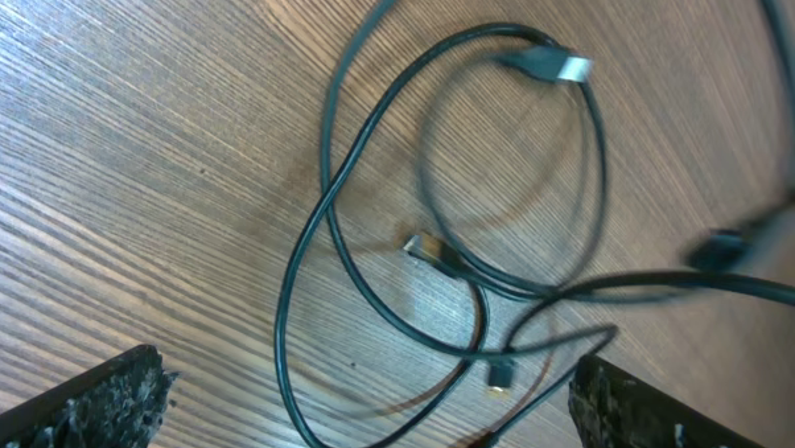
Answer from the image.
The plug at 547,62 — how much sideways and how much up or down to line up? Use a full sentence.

The gripper is lined up with the plug at 547,62 once it moves 0.108m to the right and 0.044m up.

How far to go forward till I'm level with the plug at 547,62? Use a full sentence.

The remaining forward travel before the fingers are even with the plug at 547,62 is 0.209m.

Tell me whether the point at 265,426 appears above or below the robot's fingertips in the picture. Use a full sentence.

In the picture, the point at 265,426 is below the robot's fingertips.

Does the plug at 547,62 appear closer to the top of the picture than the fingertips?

Yes.

